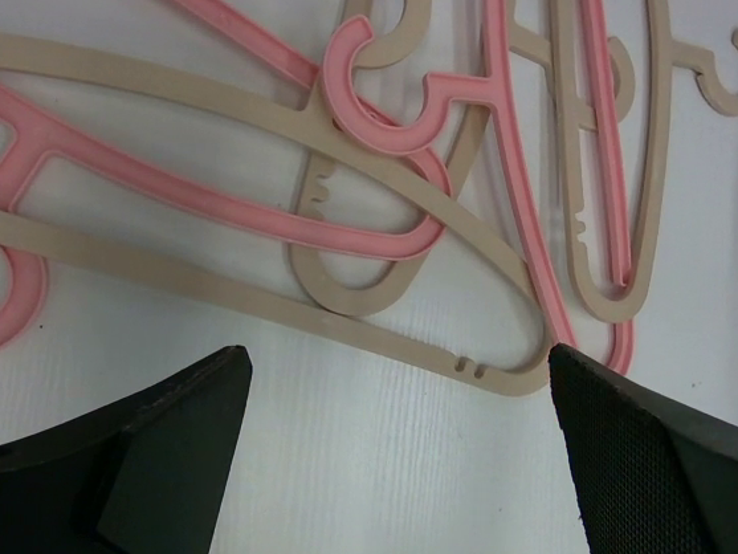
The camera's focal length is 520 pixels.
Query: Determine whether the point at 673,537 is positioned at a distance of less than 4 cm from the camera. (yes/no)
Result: no
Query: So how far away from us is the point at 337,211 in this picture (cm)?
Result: Somewhere near 31.3 cm.
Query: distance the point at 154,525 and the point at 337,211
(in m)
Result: Approximately 0.234 m.
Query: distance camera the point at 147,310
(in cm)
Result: Estimated at 27.7 cm.
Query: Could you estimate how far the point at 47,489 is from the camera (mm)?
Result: That's 68 mm.
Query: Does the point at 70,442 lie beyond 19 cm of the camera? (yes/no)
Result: no
